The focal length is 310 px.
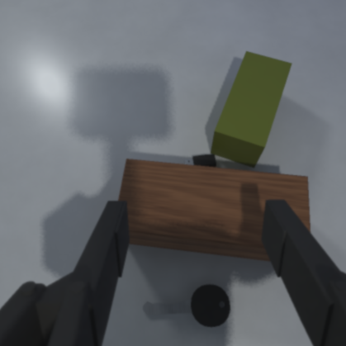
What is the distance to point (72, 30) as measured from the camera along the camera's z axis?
318mm

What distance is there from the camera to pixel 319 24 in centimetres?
31.0

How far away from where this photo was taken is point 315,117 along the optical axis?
0.887ft

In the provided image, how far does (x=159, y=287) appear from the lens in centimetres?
22.3

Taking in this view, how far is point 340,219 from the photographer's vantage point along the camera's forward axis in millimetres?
237

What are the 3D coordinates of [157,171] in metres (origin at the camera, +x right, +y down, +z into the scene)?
(-0.010, -0.001, 0.202)

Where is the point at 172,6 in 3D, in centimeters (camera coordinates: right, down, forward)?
(0.0, -17.6, 32.7)

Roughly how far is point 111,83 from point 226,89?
0.11m

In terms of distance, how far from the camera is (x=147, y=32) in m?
0.31

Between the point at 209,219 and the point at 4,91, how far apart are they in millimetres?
234

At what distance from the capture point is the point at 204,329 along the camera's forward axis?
0.21 m

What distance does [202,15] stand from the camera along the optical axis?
1.049 ft

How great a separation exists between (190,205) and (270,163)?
0.10 meters
